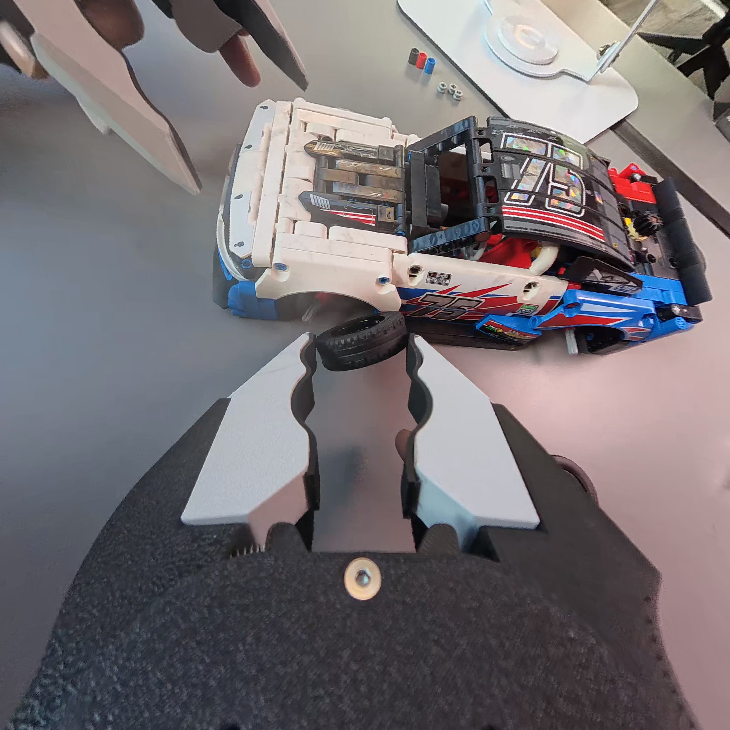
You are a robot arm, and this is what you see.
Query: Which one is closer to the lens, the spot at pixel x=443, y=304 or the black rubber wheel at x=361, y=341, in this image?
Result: That would be the black rubber wheel at x=361, y=341.
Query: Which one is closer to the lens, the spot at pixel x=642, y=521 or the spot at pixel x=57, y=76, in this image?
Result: That would be the spot at pixel x=57, y=76.
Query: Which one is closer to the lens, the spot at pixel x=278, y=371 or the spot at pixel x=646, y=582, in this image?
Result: That would be the spot at pixel x=278, y=371.
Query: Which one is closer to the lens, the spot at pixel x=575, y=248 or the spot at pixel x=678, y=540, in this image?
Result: That would be the spot at pixel x=575, y=248.
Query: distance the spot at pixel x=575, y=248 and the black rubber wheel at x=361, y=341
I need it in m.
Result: Somewhere around 0.118 metres.
